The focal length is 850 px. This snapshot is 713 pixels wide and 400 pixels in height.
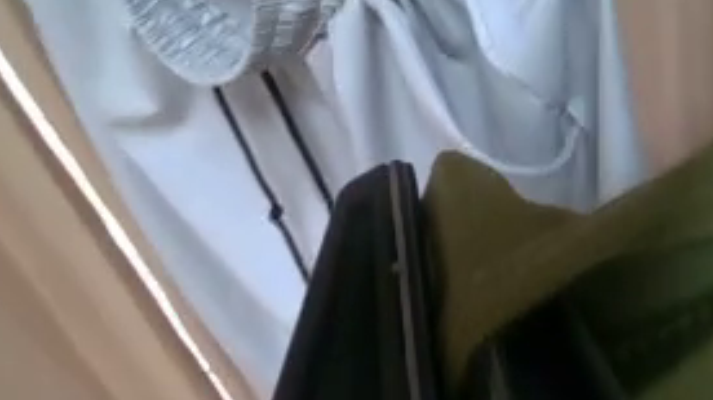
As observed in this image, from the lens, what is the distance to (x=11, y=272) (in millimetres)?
881

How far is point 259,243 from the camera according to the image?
55.2 centimetres

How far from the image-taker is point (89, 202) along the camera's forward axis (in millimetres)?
797

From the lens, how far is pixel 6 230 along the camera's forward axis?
841 mm

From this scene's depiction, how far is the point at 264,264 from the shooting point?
56.3cm

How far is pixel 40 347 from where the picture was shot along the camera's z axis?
36.77 inches

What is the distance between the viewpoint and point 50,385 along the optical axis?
0.958 m

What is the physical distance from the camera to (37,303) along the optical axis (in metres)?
0.912

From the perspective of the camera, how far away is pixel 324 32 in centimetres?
34.9
